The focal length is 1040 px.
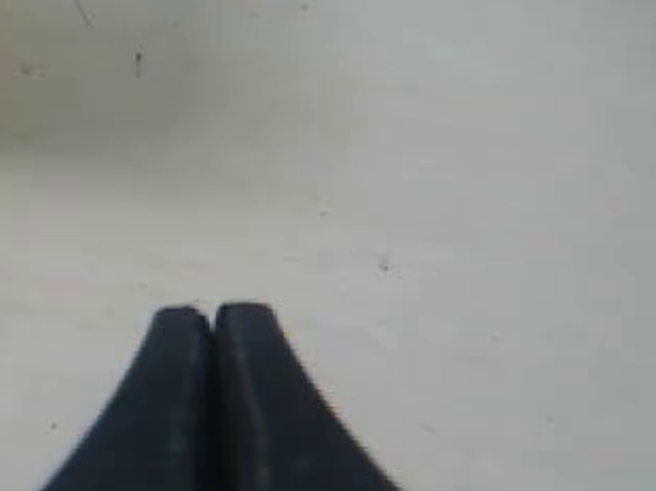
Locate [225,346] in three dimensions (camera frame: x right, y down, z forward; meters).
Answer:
(-0.010, 0.010, 0.106)

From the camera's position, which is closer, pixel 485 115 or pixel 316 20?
pixel 485 115

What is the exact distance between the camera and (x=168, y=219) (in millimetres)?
427

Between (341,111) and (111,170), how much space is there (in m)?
0.12

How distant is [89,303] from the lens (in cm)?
38.4

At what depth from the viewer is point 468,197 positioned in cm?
47.1

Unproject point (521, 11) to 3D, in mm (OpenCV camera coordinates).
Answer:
(115, -139, 623)

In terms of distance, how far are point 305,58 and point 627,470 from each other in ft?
0.88

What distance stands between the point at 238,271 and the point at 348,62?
18.0 centimetres

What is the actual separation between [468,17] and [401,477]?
336mm

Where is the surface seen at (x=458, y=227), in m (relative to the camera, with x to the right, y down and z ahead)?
(0.054, -0.008, 0.452)

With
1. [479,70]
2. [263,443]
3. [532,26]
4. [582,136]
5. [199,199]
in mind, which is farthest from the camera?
[532,26]

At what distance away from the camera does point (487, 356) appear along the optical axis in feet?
1.30

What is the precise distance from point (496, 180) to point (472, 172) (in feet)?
0.04

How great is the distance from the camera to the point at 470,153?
498mm

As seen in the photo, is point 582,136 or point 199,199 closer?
point 199,199

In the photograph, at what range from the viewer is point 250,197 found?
0.45 metres

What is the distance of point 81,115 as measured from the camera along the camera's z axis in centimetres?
47.4

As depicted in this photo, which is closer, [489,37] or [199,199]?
[199,199]

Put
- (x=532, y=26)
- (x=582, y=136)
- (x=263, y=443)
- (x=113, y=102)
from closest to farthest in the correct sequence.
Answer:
(x=263, y=443) < (x=113, y=102) < (x=582, y=136) < (x=532, y=26)

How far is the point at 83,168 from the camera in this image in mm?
444

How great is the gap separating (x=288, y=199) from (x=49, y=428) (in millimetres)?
153

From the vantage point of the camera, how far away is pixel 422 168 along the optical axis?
0.48 metres
